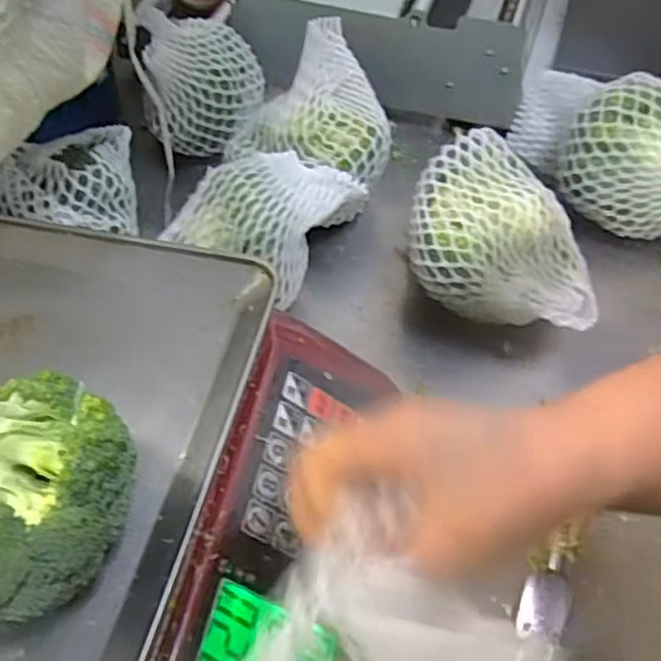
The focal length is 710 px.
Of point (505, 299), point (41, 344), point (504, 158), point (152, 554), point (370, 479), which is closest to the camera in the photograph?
point (370, 479)

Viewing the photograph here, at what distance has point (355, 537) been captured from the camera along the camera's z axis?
26.0 centimetres

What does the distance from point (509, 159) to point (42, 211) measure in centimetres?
38.2

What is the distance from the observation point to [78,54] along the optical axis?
1.475 feet

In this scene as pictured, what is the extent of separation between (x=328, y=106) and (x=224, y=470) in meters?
0.351

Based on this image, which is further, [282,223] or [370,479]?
[282,223]

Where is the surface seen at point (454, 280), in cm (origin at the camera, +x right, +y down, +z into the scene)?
(8.8, -3.7, 51.7)

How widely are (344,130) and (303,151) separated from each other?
38 millimetres

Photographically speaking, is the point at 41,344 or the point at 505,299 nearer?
the point at 41,344

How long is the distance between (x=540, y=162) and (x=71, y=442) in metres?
0.545

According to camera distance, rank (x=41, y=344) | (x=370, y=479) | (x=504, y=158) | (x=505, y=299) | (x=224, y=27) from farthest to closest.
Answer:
(x=224, y=27)
(x=504, y=158)
(x=505, y=299)
(x=41, y=344)
(x=370, y=479)

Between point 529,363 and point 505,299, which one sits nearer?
point 505,299

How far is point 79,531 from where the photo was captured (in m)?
0.287

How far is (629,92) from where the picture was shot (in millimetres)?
598

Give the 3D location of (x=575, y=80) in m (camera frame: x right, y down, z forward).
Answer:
(0.226, -0.232, 0.666)

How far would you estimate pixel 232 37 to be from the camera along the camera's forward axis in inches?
27.06

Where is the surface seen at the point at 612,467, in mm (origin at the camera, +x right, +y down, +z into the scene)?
(110, 53, 288)

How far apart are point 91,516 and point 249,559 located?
0.126 m

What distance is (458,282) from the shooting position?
0.516m

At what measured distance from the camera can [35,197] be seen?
0.561 metres

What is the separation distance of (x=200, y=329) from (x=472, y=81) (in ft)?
1.346

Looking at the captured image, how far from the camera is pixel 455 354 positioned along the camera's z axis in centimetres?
59.4

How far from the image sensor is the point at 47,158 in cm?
57.1
